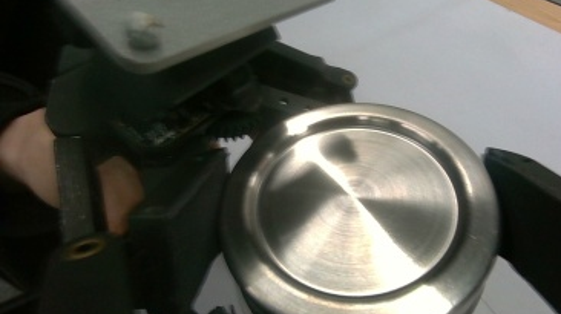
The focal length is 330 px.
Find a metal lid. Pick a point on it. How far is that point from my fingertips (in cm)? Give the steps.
Where the fingertips would meet: pixel (350, 167), depth: about 11.2 cm
Metal lid: pixel (359, 230), depth: about 7.7 cm
Forward = object depth - fingertip depth = 7.7 - 11.2 = -3.5 cm
Right of the fingertips: about -0.1 cm
Down from the fingertips: about 1.2 cm
Total distance = sqrt(forward^2 + right^2 + down^2) = sqrt((-3.5)^2 + (-0.1)^2 + 1.2^2) = 3.7 cm
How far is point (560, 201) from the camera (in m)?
0.068
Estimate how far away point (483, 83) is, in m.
0.336
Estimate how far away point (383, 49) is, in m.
0.384
